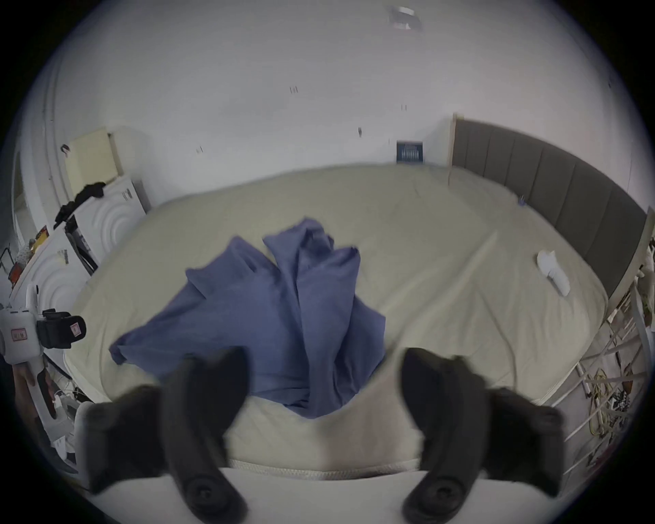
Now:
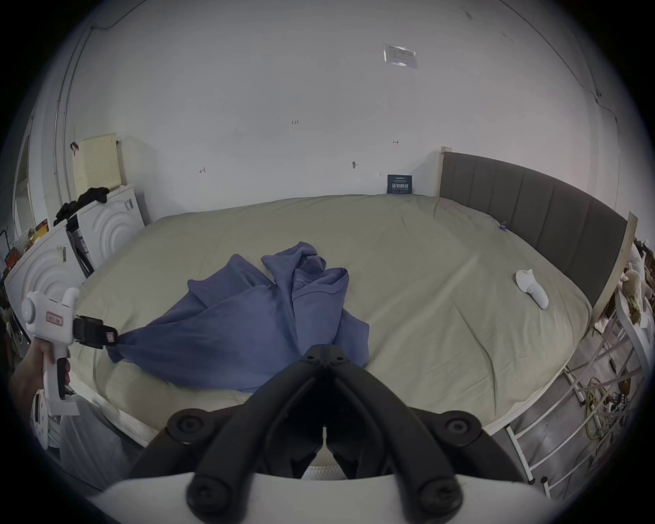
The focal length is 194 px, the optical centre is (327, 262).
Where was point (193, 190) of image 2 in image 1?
[192, 171]
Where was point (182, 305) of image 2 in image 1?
[181, 298]
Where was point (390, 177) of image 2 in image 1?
[399, 144]
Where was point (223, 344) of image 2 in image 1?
[224, 340]
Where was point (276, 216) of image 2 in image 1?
[278, 190]
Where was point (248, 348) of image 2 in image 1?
[250, 345]
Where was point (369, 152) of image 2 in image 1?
[376, 118]
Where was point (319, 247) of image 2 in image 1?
[325, 222]
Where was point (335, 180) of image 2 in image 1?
[340, 150]
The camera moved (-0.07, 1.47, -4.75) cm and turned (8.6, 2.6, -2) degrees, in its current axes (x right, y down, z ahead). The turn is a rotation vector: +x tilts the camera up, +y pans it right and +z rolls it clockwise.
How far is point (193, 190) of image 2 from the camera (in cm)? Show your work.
Match in image 1: (192, 171)
Lens distortion: too large to triangulate
Depth by eye ~ 106.6 cm
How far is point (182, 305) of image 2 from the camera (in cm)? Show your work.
Match in image 1: (181, 298)
Lens distortion: too large to triangulate
Depth by eye ~ 34.7 cm
